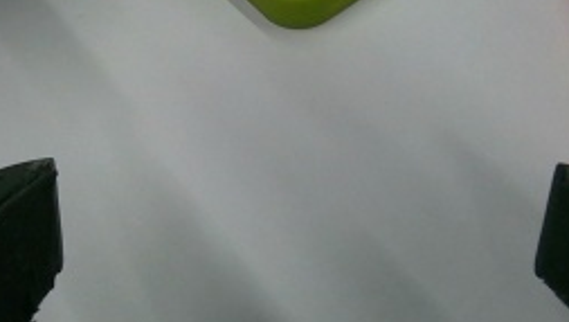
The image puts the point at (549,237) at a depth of 8.9 cm.
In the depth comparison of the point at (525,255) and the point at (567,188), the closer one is the point at (567,188).
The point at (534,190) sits 14.2 cm from the camera.
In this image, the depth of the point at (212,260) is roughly 13.5 cm.
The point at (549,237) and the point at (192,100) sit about 10.9 cm from each other.
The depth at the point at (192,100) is 16.0 cm.
